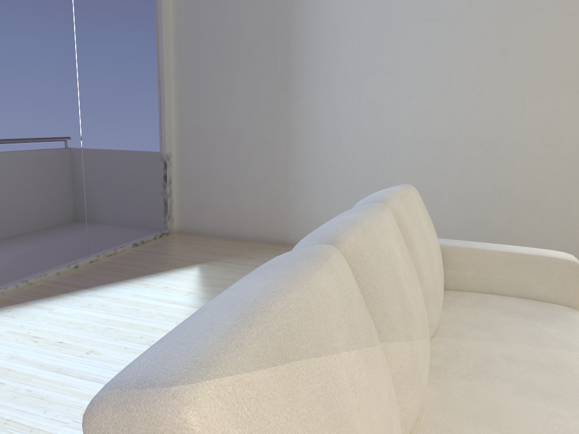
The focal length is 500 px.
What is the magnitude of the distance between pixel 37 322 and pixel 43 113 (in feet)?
4.68

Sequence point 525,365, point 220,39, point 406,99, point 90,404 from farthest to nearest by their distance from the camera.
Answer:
point 220,39 > point 406,99 > point 525,365 > point 90,404

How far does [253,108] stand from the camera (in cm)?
437

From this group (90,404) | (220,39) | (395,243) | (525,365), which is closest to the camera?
(90,404)

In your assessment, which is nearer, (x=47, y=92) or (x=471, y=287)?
(x=471, y=287)

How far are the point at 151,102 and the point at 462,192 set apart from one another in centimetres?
272

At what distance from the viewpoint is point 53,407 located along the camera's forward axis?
1.93 metres

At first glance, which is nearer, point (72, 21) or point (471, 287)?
point (471, 287)

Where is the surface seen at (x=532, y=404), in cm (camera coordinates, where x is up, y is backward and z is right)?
(-49, -130, 63)

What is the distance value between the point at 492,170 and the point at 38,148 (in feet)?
10.6

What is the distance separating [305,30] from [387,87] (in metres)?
0.82

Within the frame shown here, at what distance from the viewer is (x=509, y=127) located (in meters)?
3.69

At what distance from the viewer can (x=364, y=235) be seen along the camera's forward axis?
1189mm

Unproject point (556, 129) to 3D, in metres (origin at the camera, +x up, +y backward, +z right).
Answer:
(0.63, -3.58, 1.90)

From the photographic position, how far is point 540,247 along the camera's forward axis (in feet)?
12.3

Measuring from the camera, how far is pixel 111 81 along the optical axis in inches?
153

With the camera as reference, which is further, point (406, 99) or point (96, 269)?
point (406, 99)

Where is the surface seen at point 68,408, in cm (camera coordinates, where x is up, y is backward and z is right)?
(-73, -192, -84)

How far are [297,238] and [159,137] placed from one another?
5.10 ft

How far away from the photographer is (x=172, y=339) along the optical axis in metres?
0.65

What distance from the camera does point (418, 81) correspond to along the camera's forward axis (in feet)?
12.6

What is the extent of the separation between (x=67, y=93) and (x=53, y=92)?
4.6 inches

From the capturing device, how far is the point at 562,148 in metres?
3.59
